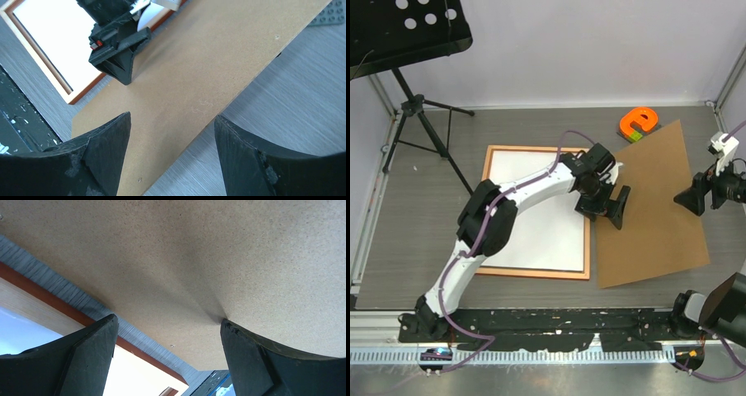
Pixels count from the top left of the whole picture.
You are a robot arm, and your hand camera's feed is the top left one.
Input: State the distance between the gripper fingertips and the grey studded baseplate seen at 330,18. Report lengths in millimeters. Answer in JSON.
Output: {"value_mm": 416}
